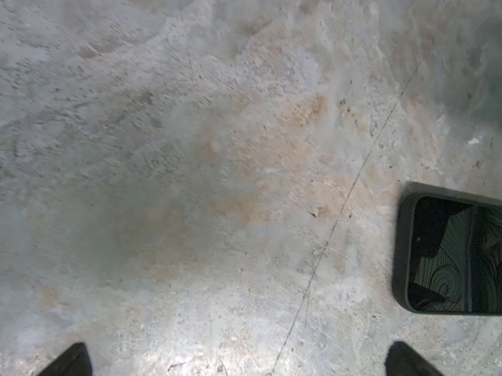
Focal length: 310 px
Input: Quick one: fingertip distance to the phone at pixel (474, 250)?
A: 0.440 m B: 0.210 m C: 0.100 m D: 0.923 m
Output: B: 0.210 m
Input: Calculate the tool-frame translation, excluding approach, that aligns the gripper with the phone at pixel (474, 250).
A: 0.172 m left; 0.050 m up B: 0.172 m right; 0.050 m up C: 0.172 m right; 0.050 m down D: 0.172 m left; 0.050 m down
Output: C: 0.172 m right; 0.050 m down
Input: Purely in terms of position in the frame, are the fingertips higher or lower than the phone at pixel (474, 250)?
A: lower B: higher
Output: A: lower
